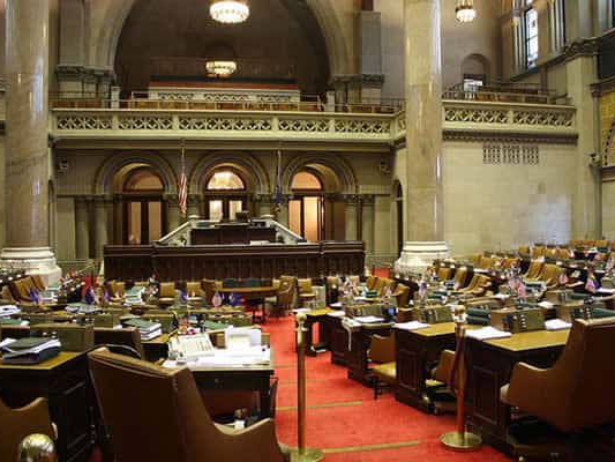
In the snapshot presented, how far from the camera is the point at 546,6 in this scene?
22.0m

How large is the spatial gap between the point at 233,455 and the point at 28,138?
11.5 metres

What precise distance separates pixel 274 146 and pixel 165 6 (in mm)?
11284

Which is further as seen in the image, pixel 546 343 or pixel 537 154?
pixel 537 154

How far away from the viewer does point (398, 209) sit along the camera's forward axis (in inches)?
794

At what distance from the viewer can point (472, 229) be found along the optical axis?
1809 cm

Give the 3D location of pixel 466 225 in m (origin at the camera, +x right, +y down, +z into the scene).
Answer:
(4.97, -0.16, 18.03)

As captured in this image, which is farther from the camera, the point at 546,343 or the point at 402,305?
the point at 402,305

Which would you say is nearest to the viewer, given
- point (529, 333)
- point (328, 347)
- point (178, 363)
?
point (178, 363)

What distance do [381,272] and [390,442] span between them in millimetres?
14544

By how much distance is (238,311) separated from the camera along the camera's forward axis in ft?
20.5

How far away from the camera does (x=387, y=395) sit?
6145mm

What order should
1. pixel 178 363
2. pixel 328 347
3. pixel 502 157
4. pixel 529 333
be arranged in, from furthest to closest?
pixel 502 157, pixel 328 347, pixel 529 333, pixel 178 363

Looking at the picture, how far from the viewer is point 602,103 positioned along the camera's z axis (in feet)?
62.2

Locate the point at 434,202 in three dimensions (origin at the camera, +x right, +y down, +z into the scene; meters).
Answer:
(2.89, -0.64, 13.14)

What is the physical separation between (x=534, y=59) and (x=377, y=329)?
20275 millimetres

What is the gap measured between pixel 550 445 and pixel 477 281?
559 centimetres

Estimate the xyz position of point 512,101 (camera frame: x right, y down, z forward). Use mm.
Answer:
(7408, -4683, 20865)

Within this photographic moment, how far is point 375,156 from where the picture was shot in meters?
20.4

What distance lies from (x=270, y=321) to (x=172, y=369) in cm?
899

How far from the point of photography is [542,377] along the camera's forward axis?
12.7 ft

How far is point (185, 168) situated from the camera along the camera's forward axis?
1920cm

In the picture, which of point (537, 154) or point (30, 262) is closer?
point (30, 262)
